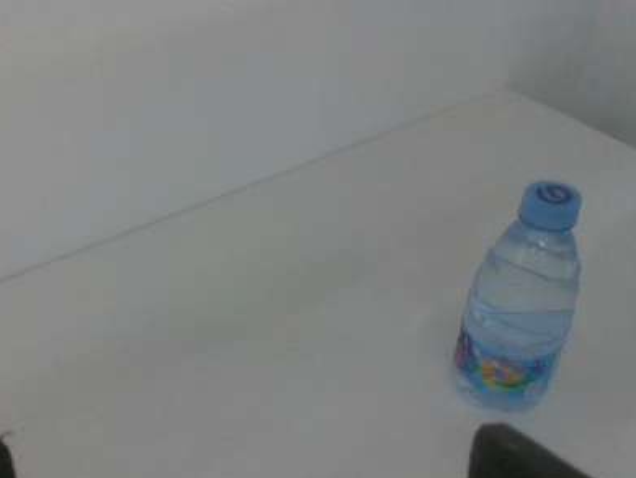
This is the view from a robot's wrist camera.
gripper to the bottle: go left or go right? The answer is right.
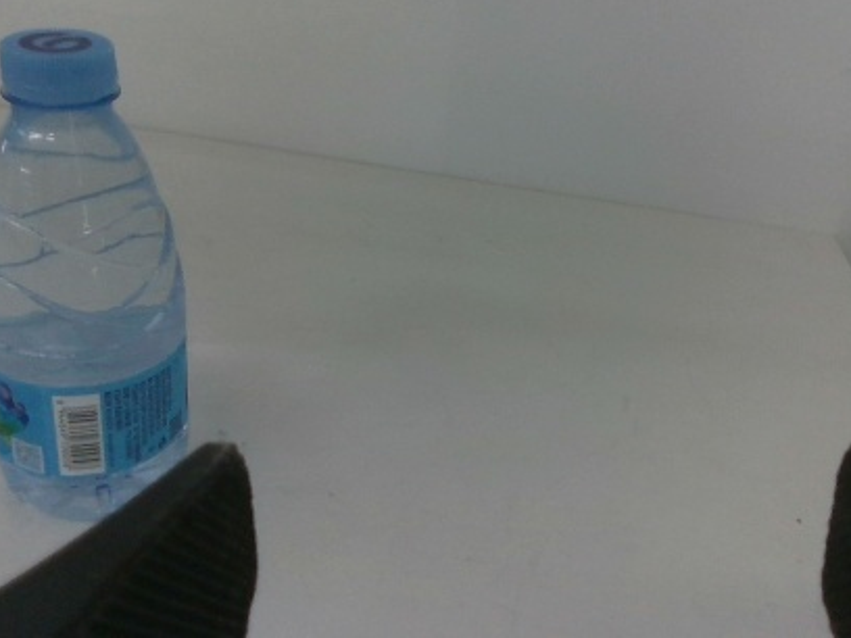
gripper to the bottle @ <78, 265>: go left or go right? The answer is left.
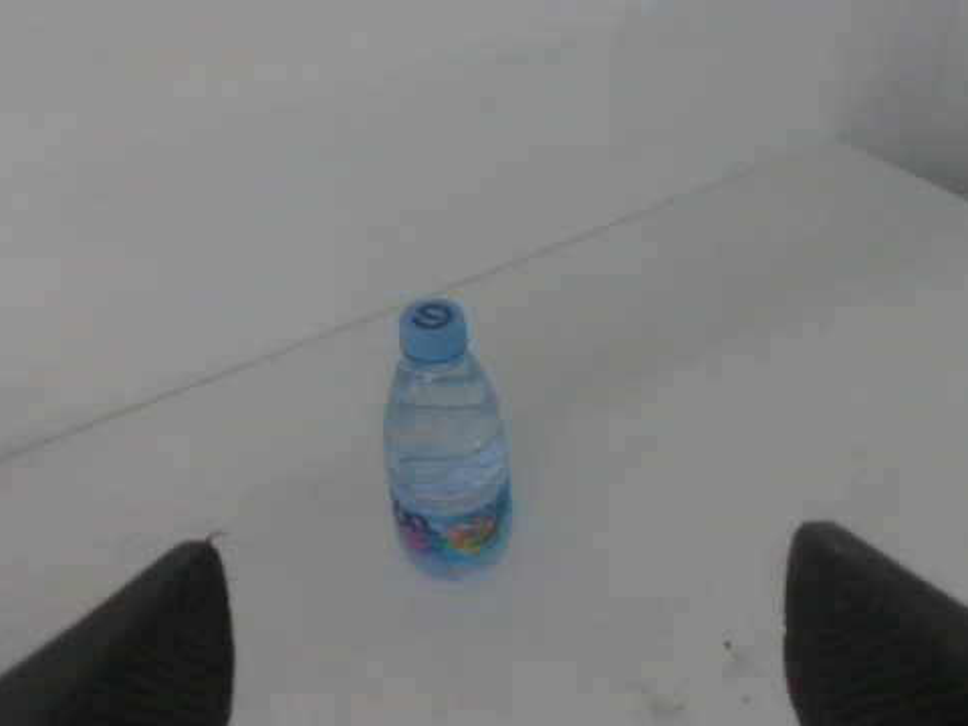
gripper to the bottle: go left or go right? The answer is left.
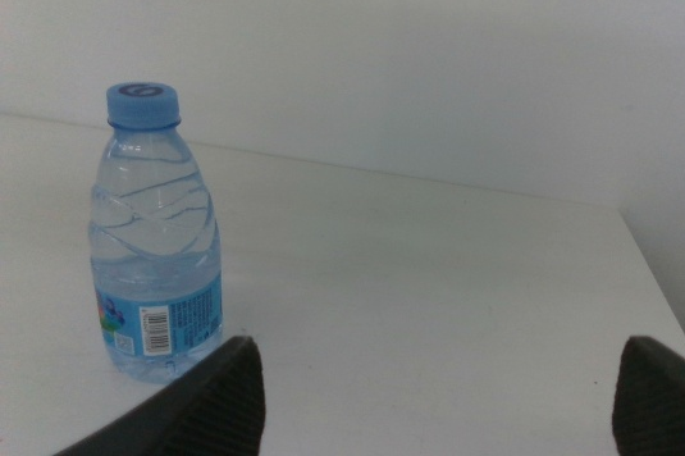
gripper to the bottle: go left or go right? The answer is left.
